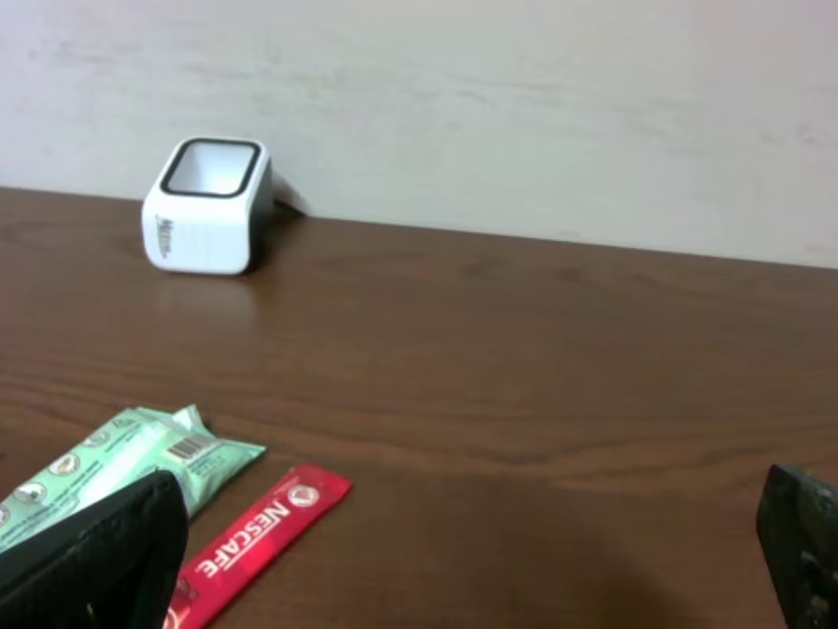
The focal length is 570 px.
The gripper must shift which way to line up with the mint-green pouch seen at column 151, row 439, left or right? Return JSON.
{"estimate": "left"}
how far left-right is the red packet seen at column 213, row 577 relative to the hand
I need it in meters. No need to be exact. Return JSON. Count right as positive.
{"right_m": -0.11}
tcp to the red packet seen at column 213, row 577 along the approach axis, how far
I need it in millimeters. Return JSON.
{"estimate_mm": 102}
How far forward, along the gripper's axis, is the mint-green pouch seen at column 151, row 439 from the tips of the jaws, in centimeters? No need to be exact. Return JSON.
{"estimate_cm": 16}
